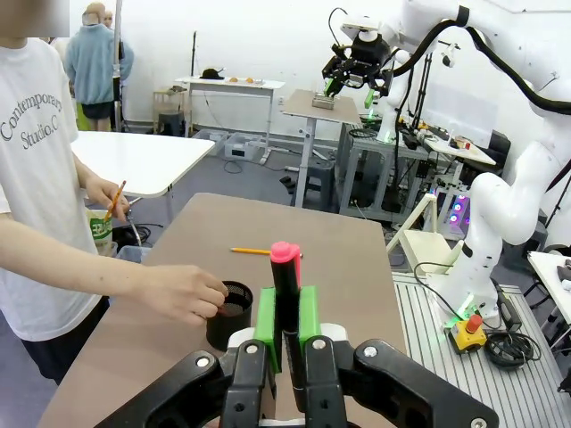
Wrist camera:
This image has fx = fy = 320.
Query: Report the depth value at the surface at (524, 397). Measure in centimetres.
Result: 59.2 cm
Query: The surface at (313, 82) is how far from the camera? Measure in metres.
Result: 3.902 m
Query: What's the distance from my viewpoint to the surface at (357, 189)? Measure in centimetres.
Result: 278.2 cm
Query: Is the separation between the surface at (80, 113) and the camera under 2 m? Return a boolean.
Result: false
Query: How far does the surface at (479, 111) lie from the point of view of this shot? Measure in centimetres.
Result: 208.6 cm
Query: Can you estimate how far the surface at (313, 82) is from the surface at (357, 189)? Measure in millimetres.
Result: 1897 mm
